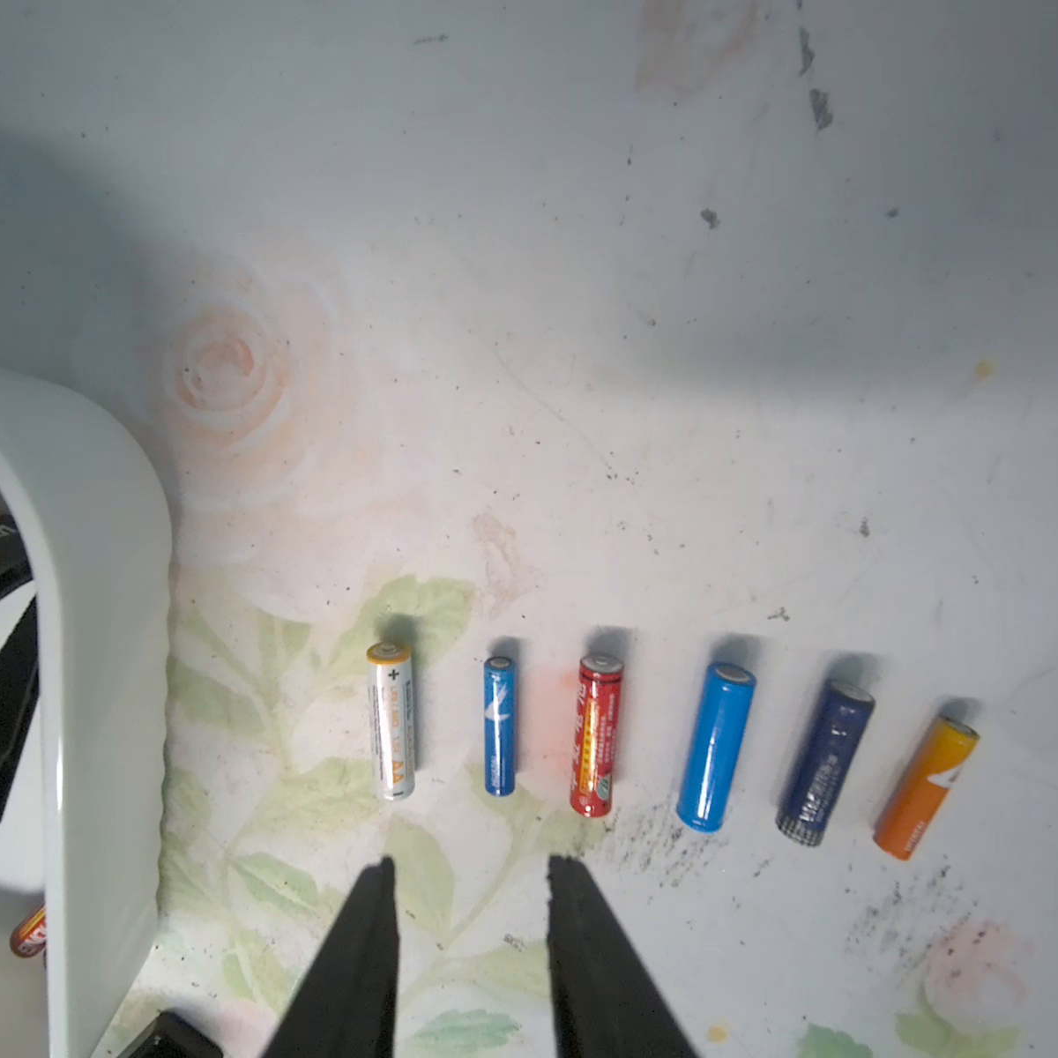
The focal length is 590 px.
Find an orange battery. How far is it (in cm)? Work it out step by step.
Position in the image: (952, 740)
Endpoints: (888, 850), (960, 723)
Size in pixels = √((960 - 888)² + (850 - 723)²) = 146 px
Real size ≈ 4.4 cm
Depth = focal length × real size / size in pixels = 590 × 4.4 / 146 = 17.8 cm
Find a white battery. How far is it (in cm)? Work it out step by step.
Position in the image: (388, 659)
Endpoints: (389, 642), (395, 799)
Size in pixels = √((395 - 389)² + (799 - 642)²) = 157 px
Real size ≈ 5.0 cm
Depth = focal length × real size / size in pixels = 590 × 5.0 / 157 = 18.8 cm
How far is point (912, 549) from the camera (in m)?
0.17
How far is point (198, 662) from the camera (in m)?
0.21
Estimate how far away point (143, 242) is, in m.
0.18
